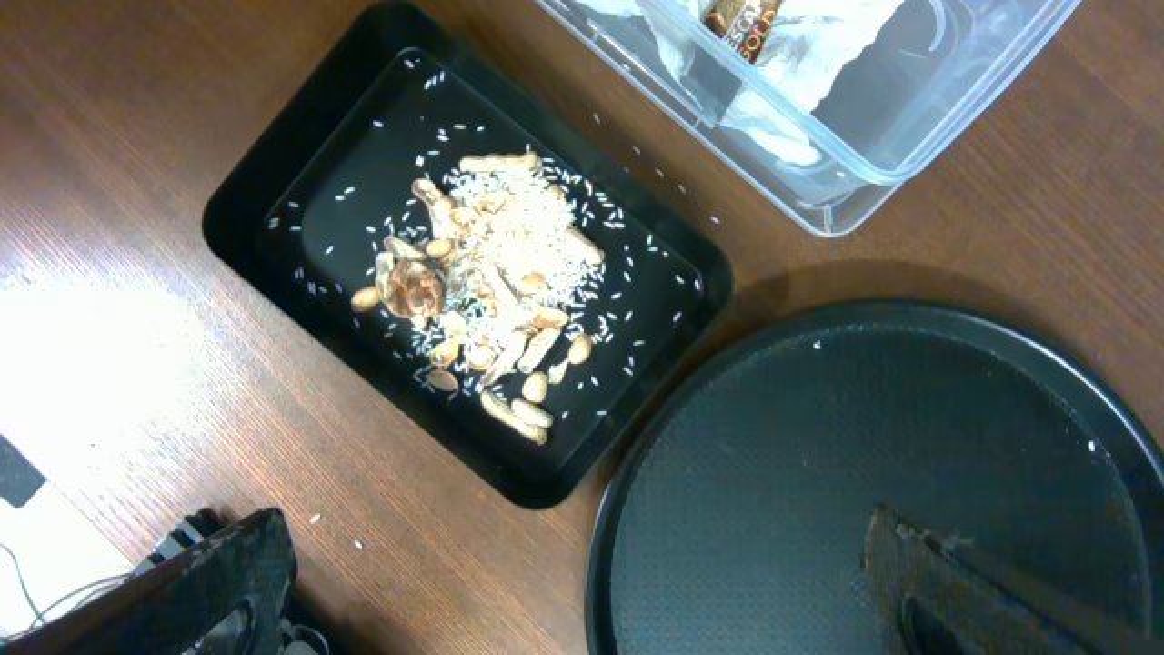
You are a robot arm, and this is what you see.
Q1. i want the shallow black tray at (x=397, y=88) where the round black tray at (x=899, y=403) is. how far left/right, up/down and forward/back in camera terms?
a. 0.32 meters to the right, 0.20 meters down and 0.01 meters back
b. 0.32 meters to the right, 0.20 meters up and 0.01 meters back
c. 0.32 meters to the left, 0.20 meters down and 0.01 meters back
d. 0.32 meters to the left, 0.20 meters up and 0.01 meters back
A1. a.

Q2. If the fingers spread to 0.4 meters, is the shallow black tray at (x=397, y=88) too wide for them?
a. No
b. Yes
A2. a.

